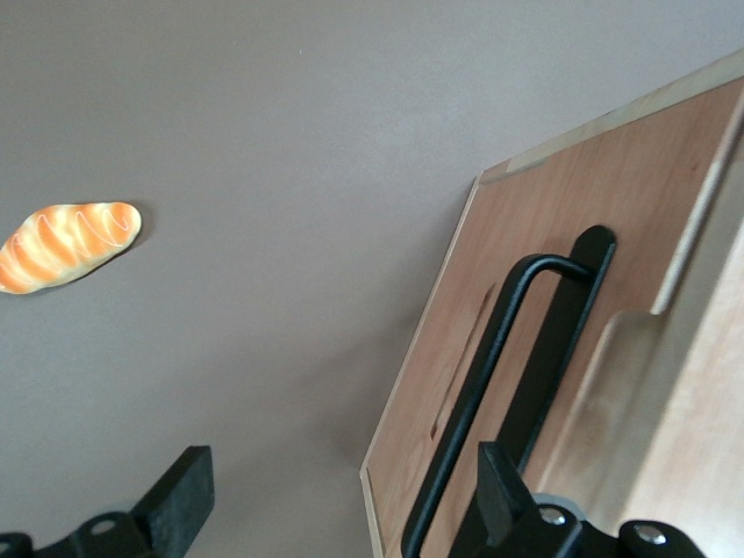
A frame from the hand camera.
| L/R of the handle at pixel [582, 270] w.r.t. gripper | Right |
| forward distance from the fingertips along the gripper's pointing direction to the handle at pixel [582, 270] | 0.030 metres |
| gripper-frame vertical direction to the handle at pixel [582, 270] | Up |
